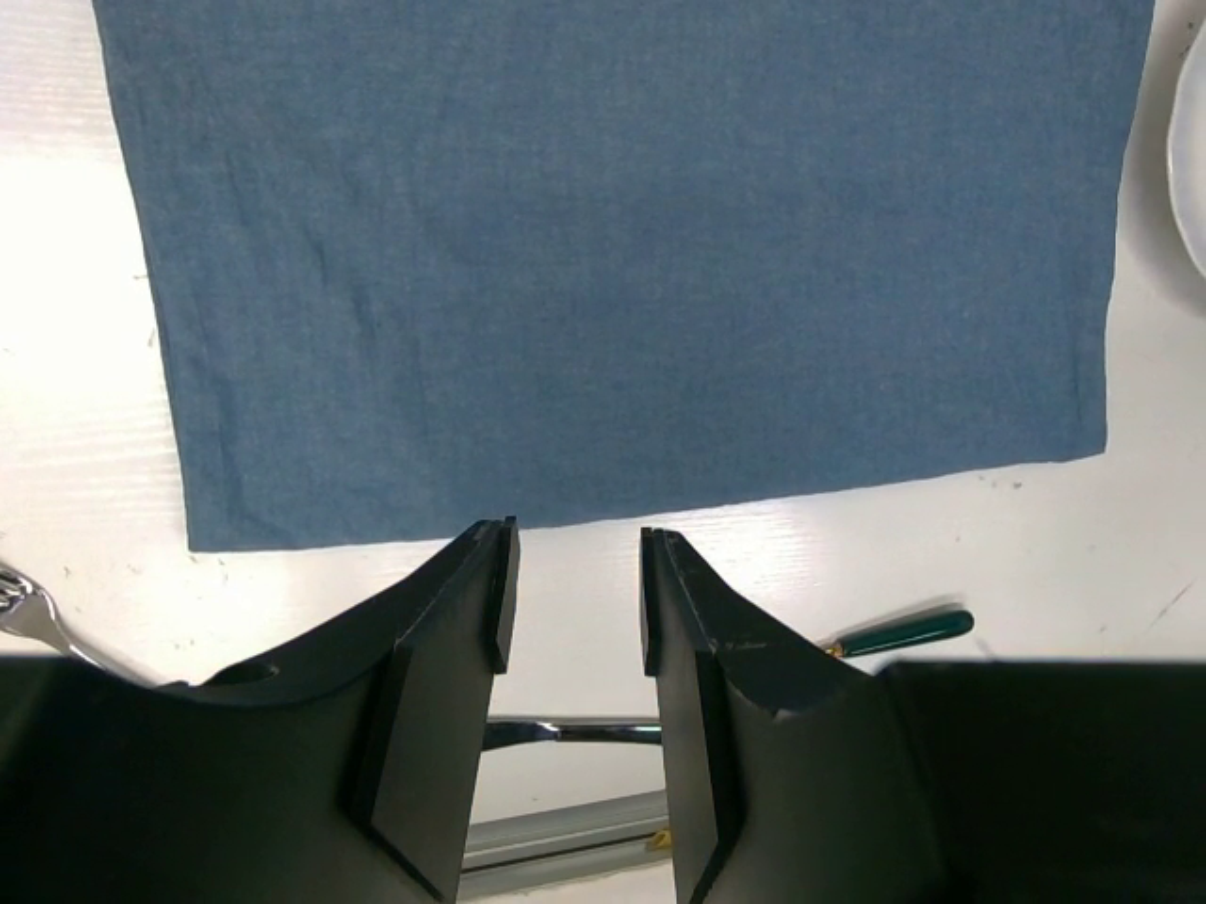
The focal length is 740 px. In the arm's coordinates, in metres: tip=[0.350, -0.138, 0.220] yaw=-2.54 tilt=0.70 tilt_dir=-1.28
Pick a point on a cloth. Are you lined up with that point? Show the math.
Cloth: pixel (547, 262)
Going straight down, the gripper lands at: (482, 400)
Gap right in the picture ≈ 0.030 m
Gap up in the picture ≈ 0.062 m
Picture right, in the arm's axes = (cos(yaw), sin(yaw)) = (cos(-2.54), sin(-2.54)) = (-0.824, -0.566)
Picture up, in the arm's axes = (-sin(yaw), cos(yaw)) = (0.566, -0.824)
Move = gap right · picture right + gap up · picture up = 0.030 · (-0.824, -0.566) + 0.062 · (0.566, -0.824) = (0.010, -0.068) m
Target = tip + move = (0.350, -0.138) + (0.010, -0.068) = (0.360, -0.206) m
Length of the move = √(0.010² + (-0.068)²) = 0.069 m
Lined up (within 0.02 m)? 0.069 ≥ 0.02, so no
